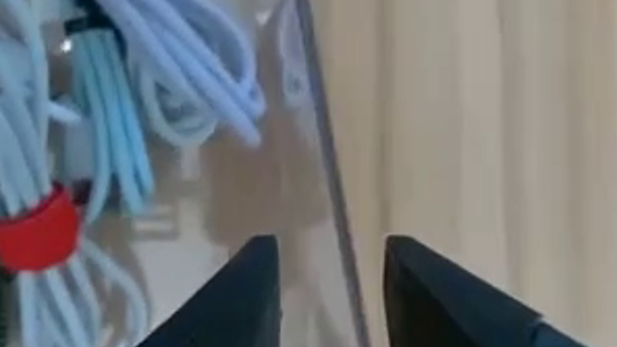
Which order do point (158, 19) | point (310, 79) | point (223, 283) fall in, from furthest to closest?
point (310, 79) → point (158, 19) → point (223, 283)

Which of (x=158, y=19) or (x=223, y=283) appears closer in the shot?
(x=223, y=283)

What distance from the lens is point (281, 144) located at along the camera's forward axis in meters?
0.20

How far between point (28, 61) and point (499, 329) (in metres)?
0.14

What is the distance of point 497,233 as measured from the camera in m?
0.21

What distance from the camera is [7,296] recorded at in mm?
196

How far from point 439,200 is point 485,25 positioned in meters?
0.05

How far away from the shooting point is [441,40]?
0.20 m

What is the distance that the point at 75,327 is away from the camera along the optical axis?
0.629 ft

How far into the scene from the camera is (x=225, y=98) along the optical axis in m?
0.18

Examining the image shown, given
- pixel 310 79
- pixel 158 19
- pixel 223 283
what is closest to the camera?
pixel 223 283

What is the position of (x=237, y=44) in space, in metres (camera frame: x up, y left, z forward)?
(0.035, 0.019, 0.181)

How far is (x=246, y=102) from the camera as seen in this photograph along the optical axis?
18.2 cm

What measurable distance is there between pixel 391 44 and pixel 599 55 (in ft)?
0.21

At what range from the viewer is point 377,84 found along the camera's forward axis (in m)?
0.20

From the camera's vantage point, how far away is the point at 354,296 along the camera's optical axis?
209mm

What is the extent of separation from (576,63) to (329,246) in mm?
93

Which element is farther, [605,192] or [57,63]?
[605,192]

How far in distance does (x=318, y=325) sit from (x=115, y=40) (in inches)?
4.10

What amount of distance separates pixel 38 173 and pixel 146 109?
0.03 m

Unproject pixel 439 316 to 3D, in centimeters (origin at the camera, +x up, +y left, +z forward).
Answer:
(-1.7, -1.5, 8.2)

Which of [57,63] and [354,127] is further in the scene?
[354,127]

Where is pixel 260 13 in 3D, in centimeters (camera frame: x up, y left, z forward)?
(4.8, 1.4, 19.8)
